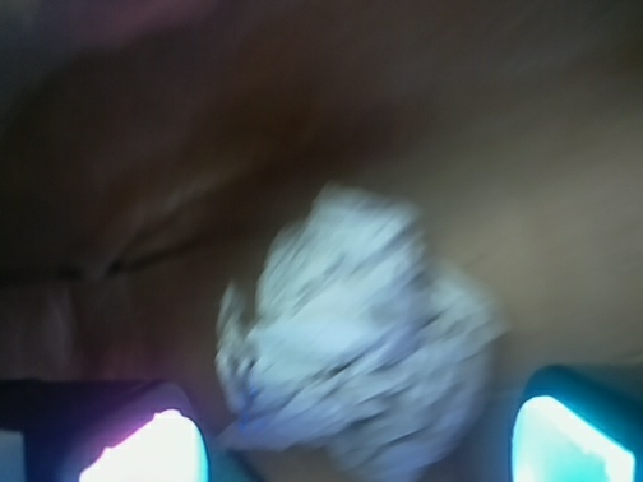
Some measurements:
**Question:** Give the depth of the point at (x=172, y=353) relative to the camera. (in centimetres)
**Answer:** I'd say 14.0 centimetres.

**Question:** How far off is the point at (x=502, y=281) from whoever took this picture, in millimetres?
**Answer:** Approximately 113 millimetres.

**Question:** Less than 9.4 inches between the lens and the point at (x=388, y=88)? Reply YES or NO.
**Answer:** YES.

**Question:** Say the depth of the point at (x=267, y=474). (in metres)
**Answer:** 0.127 metres.

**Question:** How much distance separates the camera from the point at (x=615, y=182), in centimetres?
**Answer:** That's 10.7 centimetres.

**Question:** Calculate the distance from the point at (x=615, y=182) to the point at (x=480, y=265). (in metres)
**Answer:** Somewhere around 0.042 metres.

